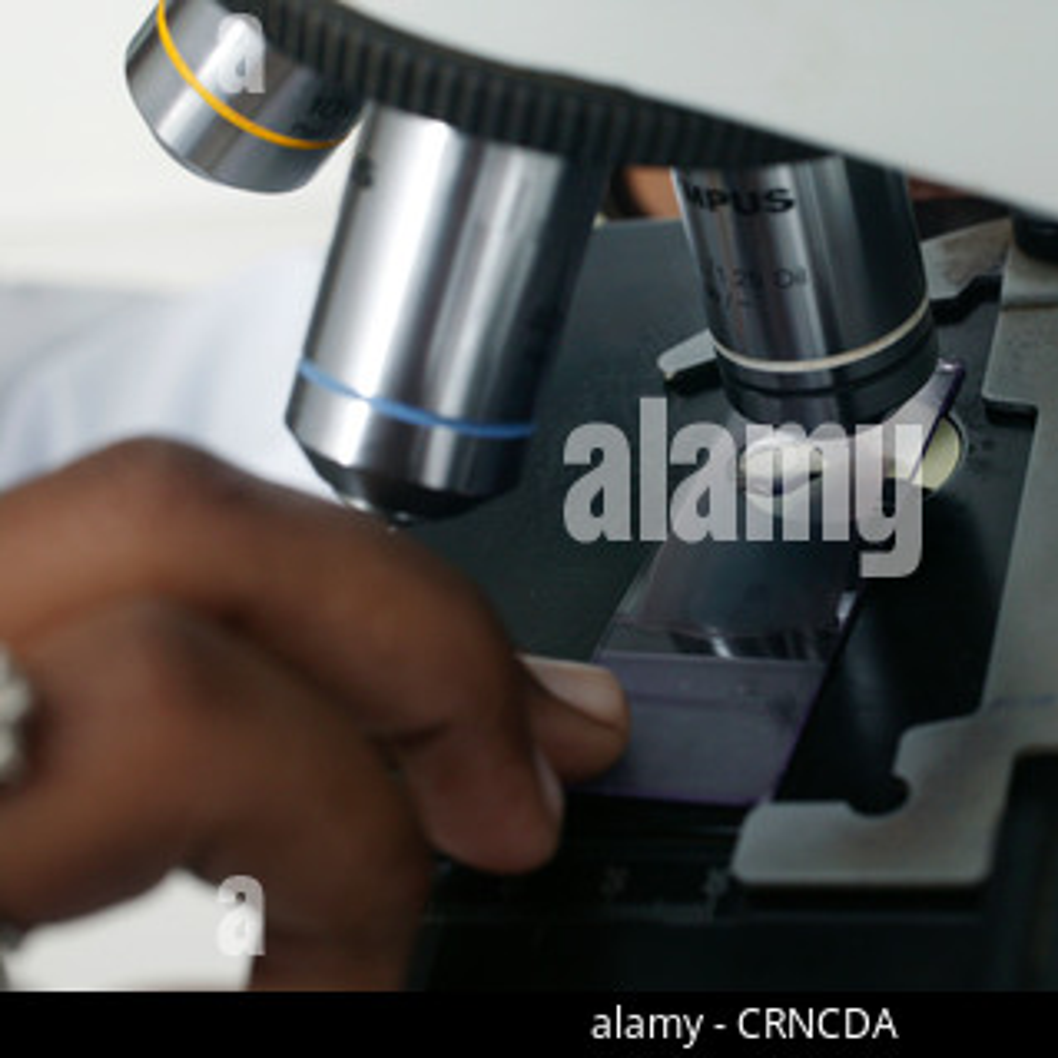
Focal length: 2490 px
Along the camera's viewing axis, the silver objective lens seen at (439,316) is 25.6 cm out.
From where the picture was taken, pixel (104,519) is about 23.9 cm away.
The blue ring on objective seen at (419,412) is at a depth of 25.7 cm.
